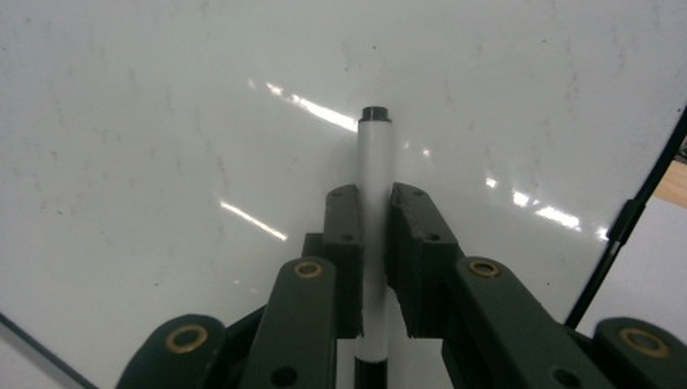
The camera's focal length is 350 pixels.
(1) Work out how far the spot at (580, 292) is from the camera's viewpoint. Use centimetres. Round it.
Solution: 10 centimetres
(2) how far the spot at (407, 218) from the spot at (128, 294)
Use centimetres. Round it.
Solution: 12 centimetres
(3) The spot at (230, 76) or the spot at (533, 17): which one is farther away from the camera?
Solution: The spot at (230, 76)
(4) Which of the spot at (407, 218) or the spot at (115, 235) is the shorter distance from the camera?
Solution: The spot at (407, 218)
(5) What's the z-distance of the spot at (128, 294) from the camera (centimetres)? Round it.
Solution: 13 centimetres
